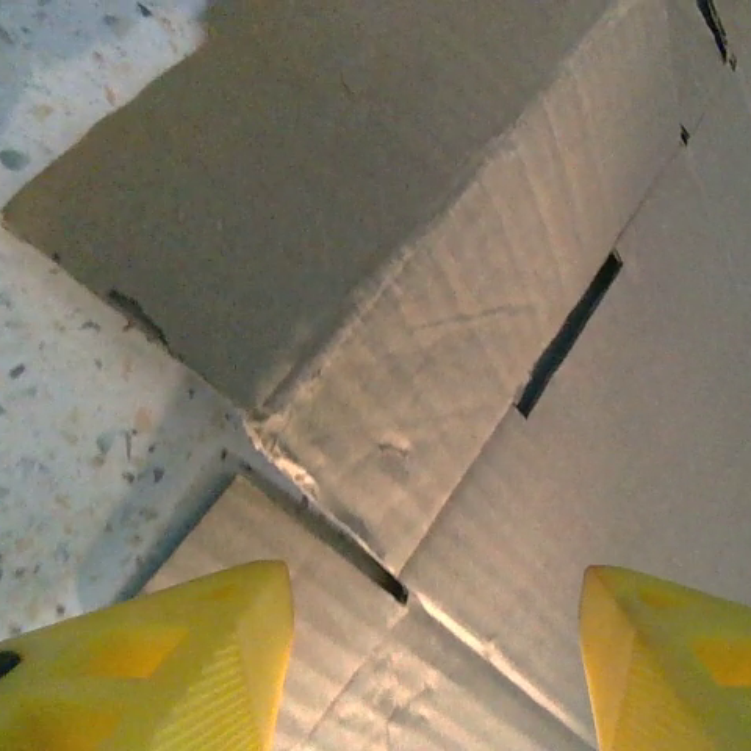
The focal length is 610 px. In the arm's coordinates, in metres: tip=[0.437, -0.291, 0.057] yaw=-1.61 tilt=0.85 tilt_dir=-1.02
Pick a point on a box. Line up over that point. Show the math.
Box: pixel (554, 315)
Spot straight below the gripper: (307, 542)
Gap right in the image ~ 0.068 m
Gap up in the image ~ 0.048 m
Image right, in the arm's axes = (cos(yaw), sin(yaw)) = (cos(-1.61), sin(-1.61)) = (-0.039, -0.999)
Image up, in the arm's axes = (-sin(yaw), cos(yaw)) = (0.999, -0.039)
Move = gap right * image right + gap up * image up = 0.068 * (-0.039, -0.999) + 0.048 * (0.999, -0.039) = (0.045, -0.070) m
New position = tip + move = (0.437, -0.291) + (0.045, -0.070) = (0.482, -0.361) m
Distance to move = sqrt(0.045**2 + (-0.070)**2) = 0.083 m
Lined up before the move (within 0.02 m)? 0.083 >= 0.02, so no
